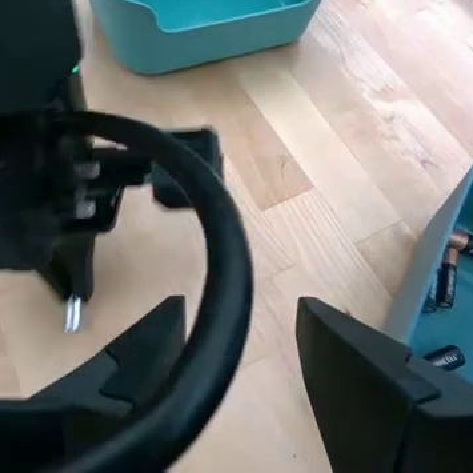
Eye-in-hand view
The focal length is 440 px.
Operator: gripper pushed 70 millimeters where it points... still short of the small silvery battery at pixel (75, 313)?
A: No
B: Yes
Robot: B: Yes
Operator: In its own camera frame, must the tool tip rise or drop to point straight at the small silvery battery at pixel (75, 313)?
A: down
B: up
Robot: A: down
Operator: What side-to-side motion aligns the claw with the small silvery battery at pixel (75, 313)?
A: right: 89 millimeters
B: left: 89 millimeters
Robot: B: left: 89 millimeters
